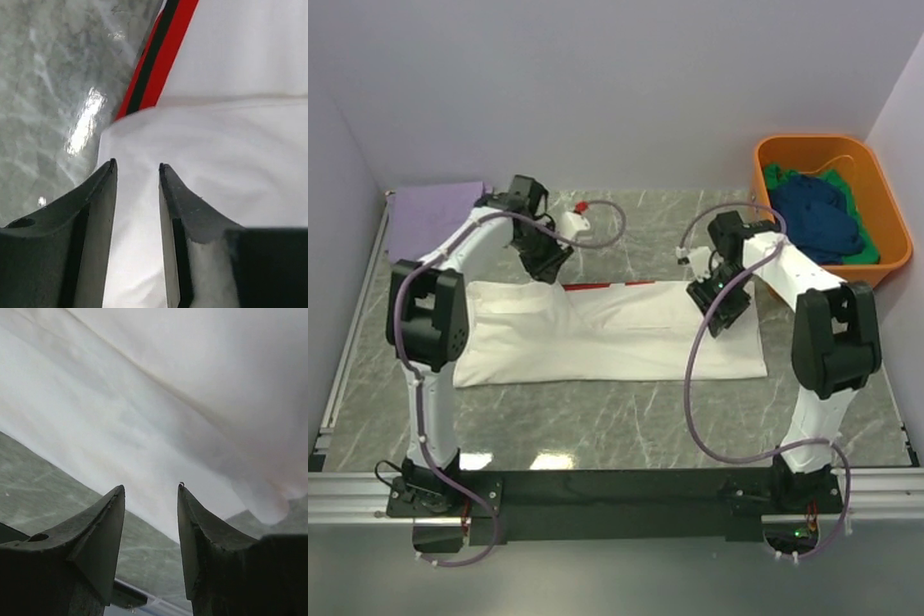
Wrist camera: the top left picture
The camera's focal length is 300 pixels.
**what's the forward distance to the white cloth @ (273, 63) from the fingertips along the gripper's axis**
76mm.

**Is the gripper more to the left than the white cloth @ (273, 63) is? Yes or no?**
Yes.

